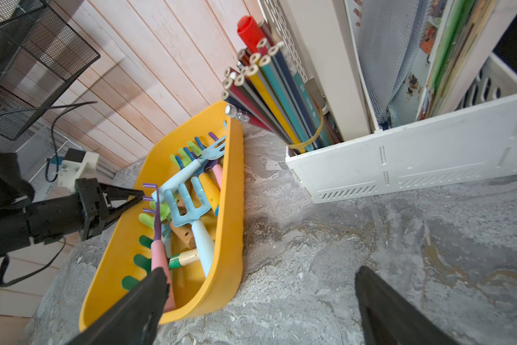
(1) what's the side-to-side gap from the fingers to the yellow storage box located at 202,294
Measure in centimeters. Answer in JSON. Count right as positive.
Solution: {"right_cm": -6}
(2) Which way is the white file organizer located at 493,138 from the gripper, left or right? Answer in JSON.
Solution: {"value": "right"}
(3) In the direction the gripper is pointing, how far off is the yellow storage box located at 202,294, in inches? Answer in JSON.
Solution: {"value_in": 2}
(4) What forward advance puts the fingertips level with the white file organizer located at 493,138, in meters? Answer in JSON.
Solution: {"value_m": 0.08}
